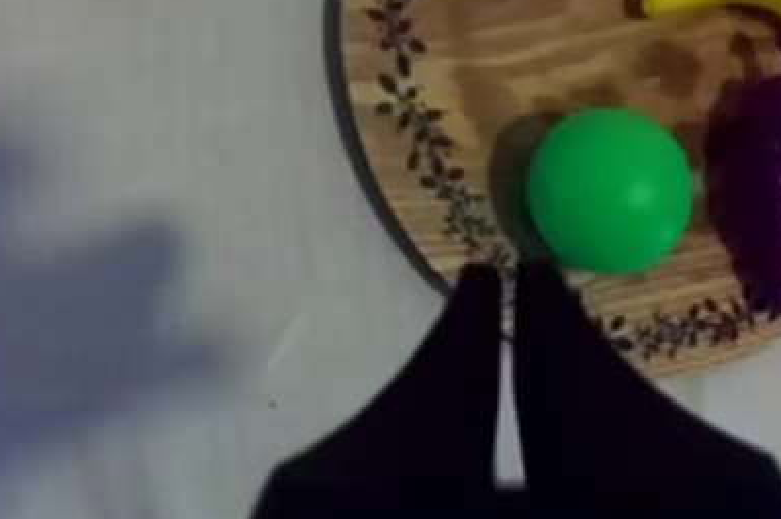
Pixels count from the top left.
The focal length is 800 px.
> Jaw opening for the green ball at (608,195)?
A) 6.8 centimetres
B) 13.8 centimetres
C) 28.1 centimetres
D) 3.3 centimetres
A)
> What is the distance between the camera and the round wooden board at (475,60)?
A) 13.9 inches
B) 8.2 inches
A)
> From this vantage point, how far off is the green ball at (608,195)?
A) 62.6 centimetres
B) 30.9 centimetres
B)
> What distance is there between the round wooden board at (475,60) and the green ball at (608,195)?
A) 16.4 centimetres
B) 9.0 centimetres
B)
